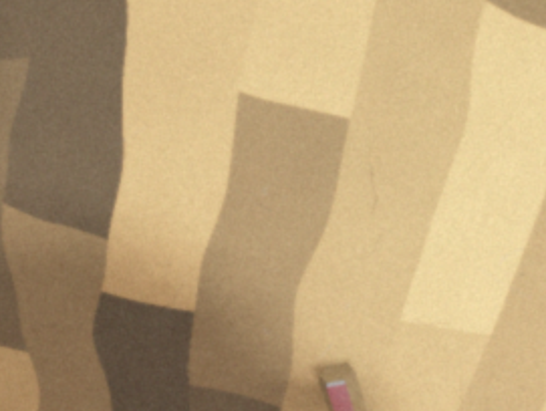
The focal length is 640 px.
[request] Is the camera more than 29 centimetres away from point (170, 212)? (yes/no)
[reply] no
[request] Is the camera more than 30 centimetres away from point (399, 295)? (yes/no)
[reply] no
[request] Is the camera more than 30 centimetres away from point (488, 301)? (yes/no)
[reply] no
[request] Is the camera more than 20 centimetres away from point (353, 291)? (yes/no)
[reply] no
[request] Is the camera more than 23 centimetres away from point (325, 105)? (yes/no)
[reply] no
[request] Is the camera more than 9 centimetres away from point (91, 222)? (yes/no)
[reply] yes
